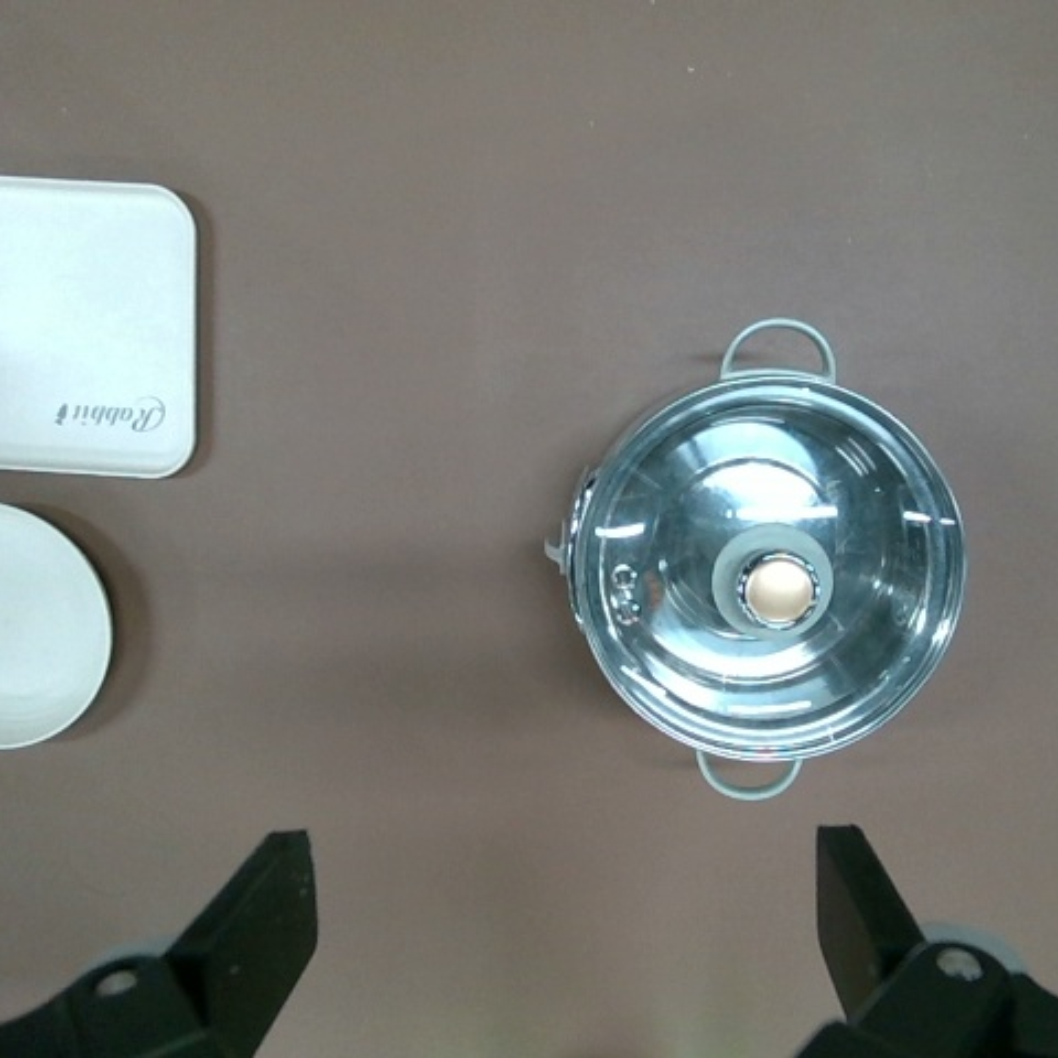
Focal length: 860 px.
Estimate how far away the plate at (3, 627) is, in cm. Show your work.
True size ≈ 19.3 cm
Opposite edges: (12, 508), (12, 748)
Size in the image = 748 − 508 = 240 px
Depth = focal length × true size / size in the image = 860 × 19.3 / 240 = 69.2 cm
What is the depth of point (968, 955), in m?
0.10
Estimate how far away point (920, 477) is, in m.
0.53
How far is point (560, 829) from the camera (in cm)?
68.9
